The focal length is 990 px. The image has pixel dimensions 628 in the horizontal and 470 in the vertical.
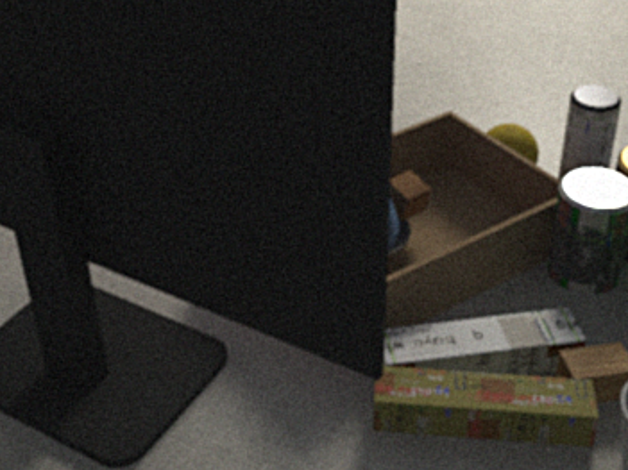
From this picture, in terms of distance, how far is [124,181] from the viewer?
29.69 inches

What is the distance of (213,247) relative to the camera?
0.742 m

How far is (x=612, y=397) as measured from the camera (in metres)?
0.898

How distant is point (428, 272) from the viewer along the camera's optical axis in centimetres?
94.6

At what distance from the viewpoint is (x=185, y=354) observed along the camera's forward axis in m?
0.937

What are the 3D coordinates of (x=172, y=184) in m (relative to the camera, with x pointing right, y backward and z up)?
(-0.104, -0.727, 0.037)

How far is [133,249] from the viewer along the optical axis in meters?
0.796

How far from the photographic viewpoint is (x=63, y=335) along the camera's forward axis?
873mm

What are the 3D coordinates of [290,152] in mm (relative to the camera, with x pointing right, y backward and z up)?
(-16, -648, 54)

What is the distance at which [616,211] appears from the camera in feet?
3.095

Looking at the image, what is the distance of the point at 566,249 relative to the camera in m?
0.986
